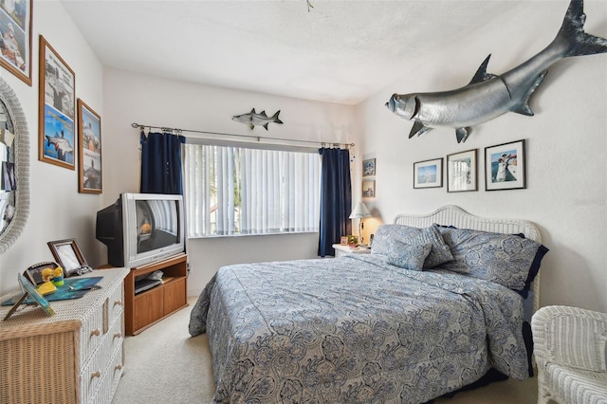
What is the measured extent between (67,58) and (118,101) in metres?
0.97

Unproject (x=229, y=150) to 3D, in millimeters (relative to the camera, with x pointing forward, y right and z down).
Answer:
(3578, -999, -703)

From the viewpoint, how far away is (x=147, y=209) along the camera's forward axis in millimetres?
2629

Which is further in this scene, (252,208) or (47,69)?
(252,208)

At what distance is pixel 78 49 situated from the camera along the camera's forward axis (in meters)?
2.35

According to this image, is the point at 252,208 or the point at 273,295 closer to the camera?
the point at 273,295

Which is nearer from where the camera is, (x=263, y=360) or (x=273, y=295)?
(x=263, y=360)

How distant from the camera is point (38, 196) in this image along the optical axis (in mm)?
1681

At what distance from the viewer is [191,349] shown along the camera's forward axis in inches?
86.9

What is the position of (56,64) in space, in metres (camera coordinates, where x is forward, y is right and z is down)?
(1.93, -1.82, -1.01)

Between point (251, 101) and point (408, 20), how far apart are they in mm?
2155

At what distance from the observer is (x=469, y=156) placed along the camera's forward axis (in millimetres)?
2473

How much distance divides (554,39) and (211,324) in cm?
323

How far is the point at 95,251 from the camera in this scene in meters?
2.62

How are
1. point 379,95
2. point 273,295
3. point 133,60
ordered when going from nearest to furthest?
point 273,295, point 133,60, point 379,95

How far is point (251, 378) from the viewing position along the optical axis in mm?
1166

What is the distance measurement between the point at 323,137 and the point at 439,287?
2824 millimetres

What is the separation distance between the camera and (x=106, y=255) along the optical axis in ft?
9.43

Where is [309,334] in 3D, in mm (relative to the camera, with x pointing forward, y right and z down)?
(1281, 30, 644)

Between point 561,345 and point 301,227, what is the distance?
2.97 metres

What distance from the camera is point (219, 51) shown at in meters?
2.70

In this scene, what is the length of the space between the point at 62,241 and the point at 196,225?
1736 mm

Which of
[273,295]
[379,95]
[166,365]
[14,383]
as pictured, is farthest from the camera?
[379,95]
